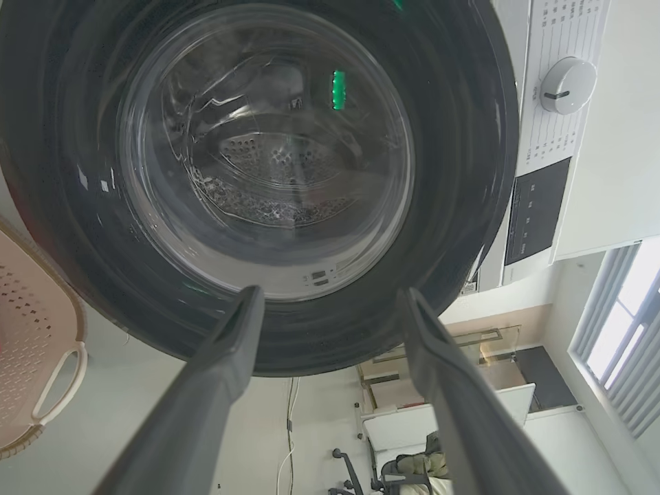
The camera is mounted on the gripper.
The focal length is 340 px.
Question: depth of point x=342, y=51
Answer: 0.311 metres

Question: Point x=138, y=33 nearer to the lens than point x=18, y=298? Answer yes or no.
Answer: Yes

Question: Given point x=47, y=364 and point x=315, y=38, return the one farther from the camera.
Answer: Point x=47, y=364

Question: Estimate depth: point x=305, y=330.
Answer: 0.396 metres

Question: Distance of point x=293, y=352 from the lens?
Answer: 0.399 metres

